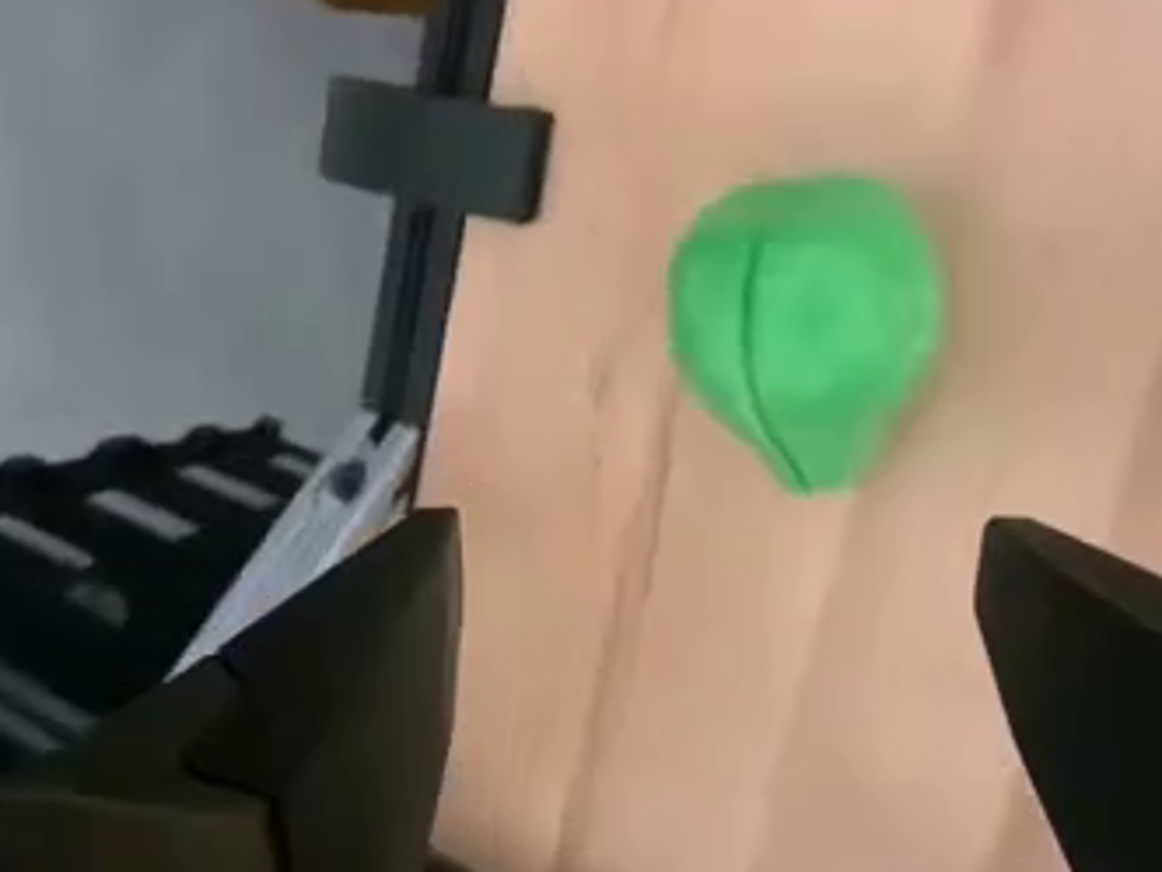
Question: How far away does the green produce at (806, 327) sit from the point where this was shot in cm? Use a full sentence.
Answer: Seen from the camera, the green produce at (806, 327) lies at a depth of 18.7cm.

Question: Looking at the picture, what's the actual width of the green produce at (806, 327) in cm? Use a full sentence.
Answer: A gripper closing on the green produce at (806, 327) needs an opening of about 4.7cm.

